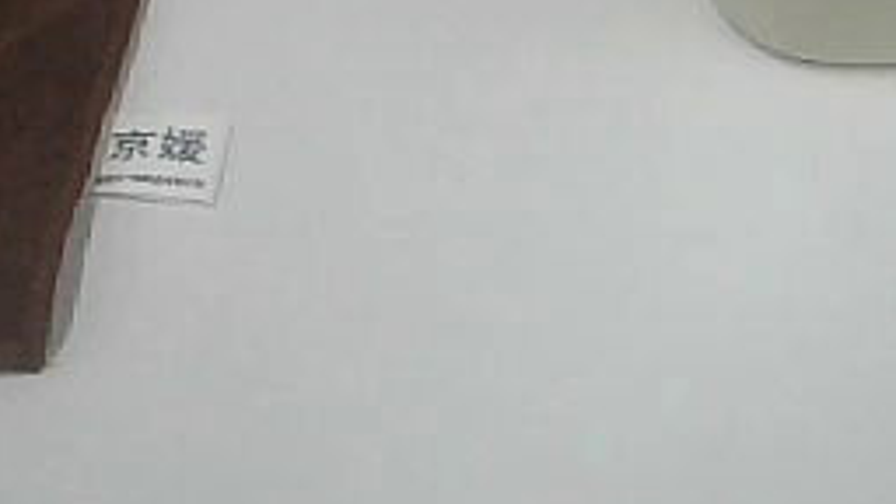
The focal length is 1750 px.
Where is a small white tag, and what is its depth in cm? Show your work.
Position in the image: (159, 159)
Edges: (102, 152), (224, 162)
Size in pixels = sqrt((224 - 102)**2 + (162 - 152)**2) = 122 px
Actual size ~ 3.0 cm
Distance = focal length * actual size / size in pixels = 1750 * 3.0 / 122 = 43.0 cm
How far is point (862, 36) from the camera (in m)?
0.465
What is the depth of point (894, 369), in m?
0.437
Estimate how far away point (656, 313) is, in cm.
43.8
